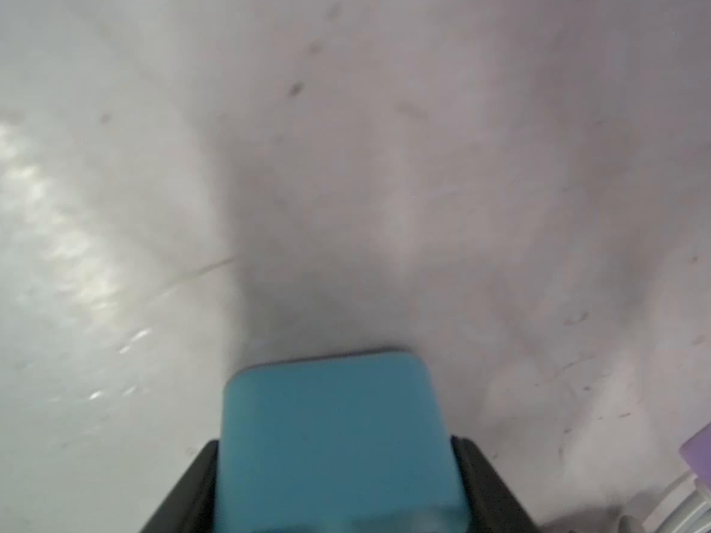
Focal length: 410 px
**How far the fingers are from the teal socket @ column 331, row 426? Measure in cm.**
~1.9 centimetres

